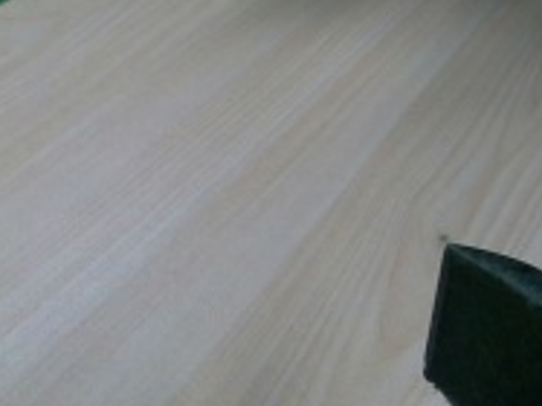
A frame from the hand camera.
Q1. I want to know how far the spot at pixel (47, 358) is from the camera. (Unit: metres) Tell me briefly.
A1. Somewhere near 0.147 meters.

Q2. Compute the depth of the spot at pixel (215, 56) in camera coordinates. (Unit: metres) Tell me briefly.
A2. I'd estimate 0.248 meters.

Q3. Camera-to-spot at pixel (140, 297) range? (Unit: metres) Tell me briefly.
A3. 0.167 meters.

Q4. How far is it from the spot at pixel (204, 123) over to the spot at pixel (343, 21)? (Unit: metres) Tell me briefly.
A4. It's about 0.101 meters.

